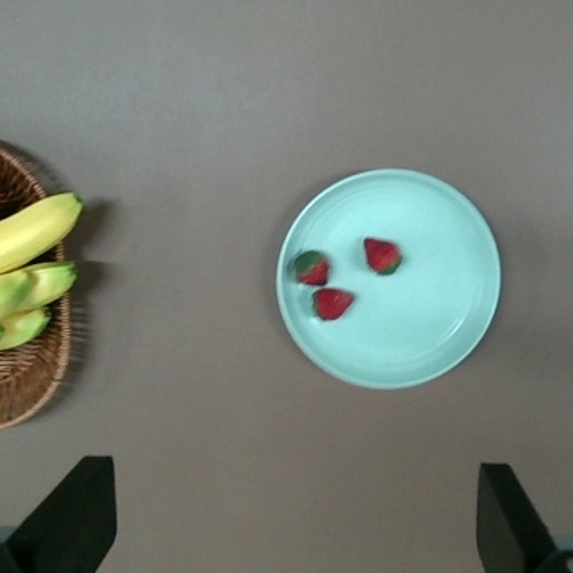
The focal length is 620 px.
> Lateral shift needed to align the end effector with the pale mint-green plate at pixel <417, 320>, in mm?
85 mm to the right.
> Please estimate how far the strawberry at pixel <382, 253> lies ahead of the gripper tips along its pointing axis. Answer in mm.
387 mm.
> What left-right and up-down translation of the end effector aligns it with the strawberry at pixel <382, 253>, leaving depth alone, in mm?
51 mm to the right and 38 mm up.
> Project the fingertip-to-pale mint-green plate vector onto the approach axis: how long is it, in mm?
409 mm.
